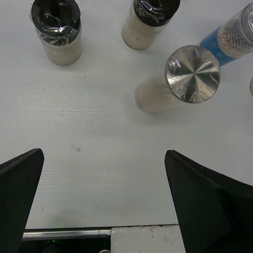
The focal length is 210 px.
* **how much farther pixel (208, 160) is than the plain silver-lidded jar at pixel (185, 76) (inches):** 6.7
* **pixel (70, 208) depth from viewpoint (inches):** 13.7
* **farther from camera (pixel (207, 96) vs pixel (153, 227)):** pixel (153, 227)
